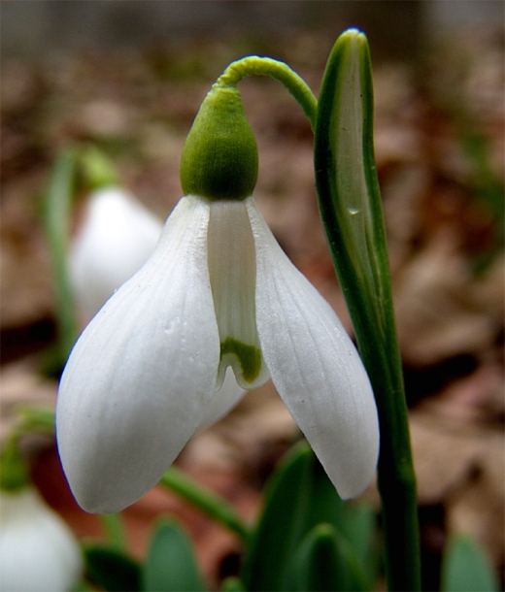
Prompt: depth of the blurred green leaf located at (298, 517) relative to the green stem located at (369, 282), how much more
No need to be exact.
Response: 3 centimeters

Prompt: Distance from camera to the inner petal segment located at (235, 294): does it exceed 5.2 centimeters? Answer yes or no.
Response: yes

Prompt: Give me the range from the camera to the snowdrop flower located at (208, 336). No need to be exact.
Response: 8 centimeters

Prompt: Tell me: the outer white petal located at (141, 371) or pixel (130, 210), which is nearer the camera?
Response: the outer white petal located at (141, 371)

